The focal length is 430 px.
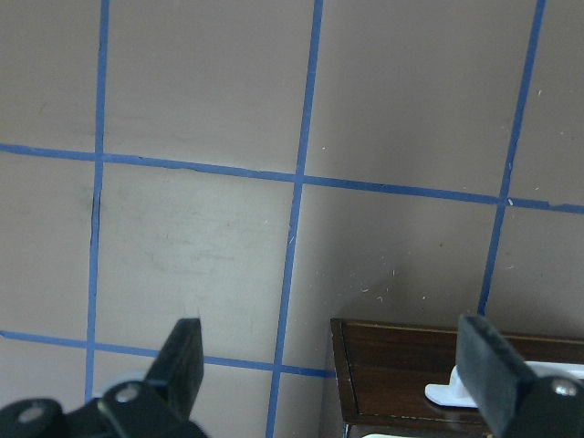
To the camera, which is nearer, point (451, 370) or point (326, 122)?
point (451, 370)

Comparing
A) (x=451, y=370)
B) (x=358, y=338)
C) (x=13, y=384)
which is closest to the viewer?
(x=451, y=370)

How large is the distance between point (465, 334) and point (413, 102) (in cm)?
39.6

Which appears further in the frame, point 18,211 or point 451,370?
point 18,211

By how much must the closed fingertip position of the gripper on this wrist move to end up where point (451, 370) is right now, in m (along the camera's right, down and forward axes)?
(0.135, 0.109, 0.251)

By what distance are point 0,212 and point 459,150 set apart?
0.55 m

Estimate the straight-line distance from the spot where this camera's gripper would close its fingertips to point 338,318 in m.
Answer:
0.37

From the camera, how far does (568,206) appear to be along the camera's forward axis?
1.624 ft

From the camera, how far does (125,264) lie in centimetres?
52.0

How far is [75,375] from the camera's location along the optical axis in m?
0.54

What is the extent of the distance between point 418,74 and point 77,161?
40.9cm

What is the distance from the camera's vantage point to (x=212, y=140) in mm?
497

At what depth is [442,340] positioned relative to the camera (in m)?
0.48

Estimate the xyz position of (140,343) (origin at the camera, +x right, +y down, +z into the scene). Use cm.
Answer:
(-19.9, 15.7, 53.4)

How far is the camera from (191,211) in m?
0.51

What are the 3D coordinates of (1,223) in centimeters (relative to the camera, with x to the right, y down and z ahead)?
(-36.3, 0.6, 51.7)

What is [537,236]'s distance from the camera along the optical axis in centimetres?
50.1

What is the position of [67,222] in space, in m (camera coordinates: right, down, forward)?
(-0.280, 0.005, 0.515)

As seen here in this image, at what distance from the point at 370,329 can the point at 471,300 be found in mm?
130

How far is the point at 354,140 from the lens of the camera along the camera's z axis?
492 millimetres

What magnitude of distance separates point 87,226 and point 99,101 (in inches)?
5.87

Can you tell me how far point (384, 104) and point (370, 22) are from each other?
3.58 inches

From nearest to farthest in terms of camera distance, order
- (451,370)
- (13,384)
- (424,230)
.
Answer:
(451,370)
(424,230)
(13,384)

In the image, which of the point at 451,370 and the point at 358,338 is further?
the point at 358,338

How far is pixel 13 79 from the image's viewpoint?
0.49 m

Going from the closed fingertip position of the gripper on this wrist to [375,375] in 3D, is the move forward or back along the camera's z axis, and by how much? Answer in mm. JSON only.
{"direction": "forward", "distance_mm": 229}

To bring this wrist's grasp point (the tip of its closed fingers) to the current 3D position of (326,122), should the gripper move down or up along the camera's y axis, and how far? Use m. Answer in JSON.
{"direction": "up", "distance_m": 0.148}
